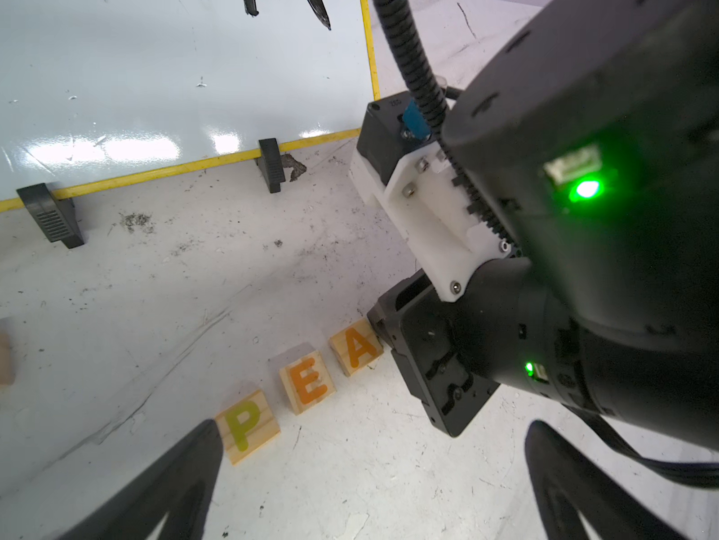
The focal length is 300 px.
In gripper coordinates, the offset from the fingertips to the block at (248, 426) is 7.9 centimeters to the left, 7.6 centimeters down and 6.1 centimeters forward.
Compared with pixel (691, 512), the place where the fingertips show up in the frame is higher.
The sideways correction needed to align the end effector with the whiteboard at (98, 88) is 17.2 centimeters to the left.
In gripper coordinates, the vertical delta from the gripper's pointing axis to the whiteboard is 9.5 centimeters up.
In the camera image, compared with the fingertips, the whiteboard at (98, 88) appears higher.
